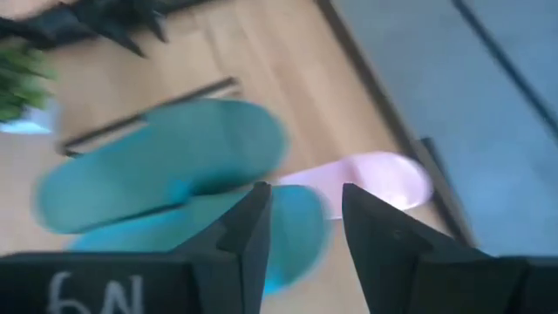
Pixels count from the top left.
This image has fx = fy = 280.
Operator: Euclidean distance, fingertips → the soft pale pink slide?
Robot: Straight-line range from the fingertips to the soft pale pink slide: 15.1 inches.
